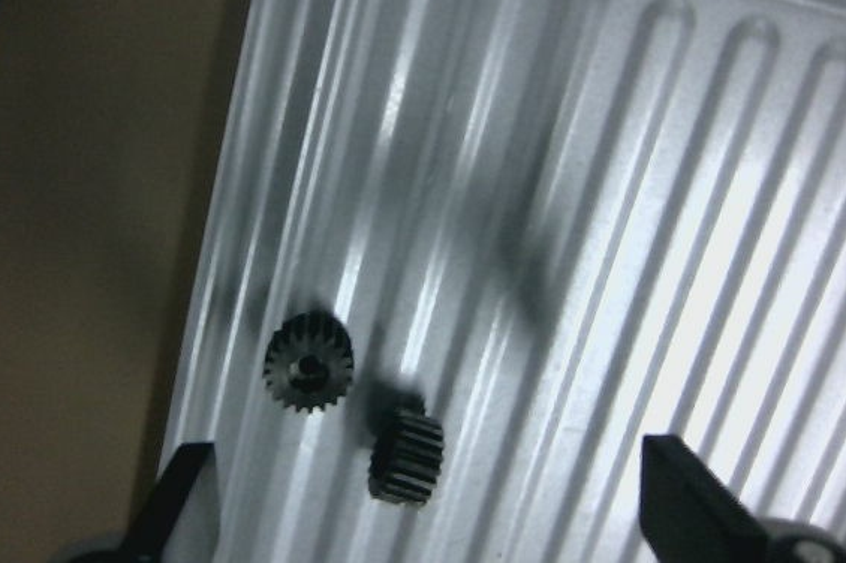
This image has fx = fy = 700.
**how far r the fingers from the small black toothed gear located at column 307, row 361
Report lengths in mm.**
35 millimetres

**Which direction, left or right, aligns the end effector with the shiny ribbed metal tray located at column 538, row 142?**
right

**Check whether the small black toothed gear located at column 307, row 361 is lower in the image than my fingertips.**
no

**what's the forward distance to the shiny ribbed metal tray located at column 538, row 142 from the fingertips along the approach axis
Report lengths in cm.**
0.8 centimetres

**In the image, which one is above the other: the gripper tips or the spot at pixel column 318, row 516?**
the gripper tips

